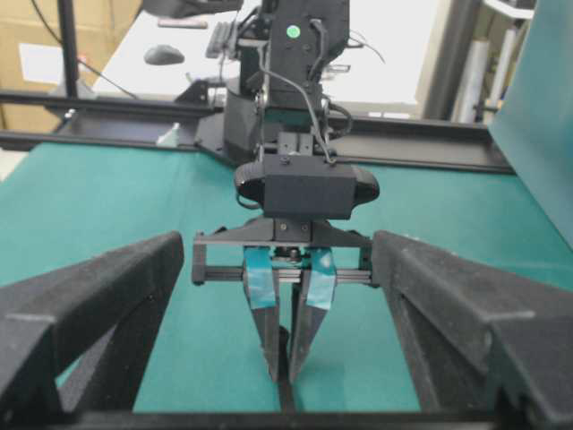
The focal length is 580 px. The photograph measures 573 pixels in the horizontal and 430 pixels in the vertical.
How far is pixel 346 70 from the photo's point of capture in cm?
152.4

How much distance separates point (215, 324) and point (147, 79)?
0.945 metres

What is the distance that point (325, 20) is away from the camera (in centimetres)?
44.1

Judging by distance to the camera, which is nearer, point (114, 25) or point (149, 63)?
point (149, 63)

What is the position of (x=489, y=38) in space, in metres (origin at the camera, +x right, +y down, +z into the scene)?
(1.005, -0.889, 2.781)

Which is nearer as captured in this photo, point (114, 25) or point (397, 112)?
point (397, 112)

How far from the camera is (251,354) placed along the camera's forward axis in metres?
0.505

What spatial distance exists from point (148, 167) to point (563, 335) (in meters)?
0.783

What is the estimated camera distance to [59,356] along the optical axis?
0.086m

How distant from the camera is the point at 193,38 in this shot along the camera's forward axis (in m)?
1.715

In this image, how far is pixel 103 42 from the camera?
241.1 cm

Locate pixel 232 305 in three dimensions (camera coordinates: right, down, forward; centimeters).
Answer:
(-4.5, 7.9, 56.2)

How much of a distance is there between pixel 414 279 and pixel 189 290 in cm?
47.5

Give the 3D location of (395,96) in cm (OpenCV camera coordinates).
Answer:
(27.6, -30.3, 138.2)

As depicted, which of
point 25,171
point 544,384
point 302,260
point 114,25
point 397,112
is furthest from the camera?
point 114,25

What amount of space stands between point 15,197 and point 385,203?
473 millimetres

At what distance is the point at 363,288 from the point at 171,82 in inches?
35.17

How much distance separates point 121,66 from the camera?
1424mm

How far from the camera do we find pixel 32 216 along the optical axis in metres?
0.695

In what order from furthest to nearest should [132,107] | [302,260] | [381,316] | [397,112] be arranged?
[397,112], [132,107], [381,316], [302,260]

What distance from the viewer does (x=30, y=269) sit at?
1.971 ft

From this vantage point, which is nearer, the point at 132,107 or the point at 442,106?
the point at 132,107

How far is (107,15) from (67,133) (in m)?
1.619
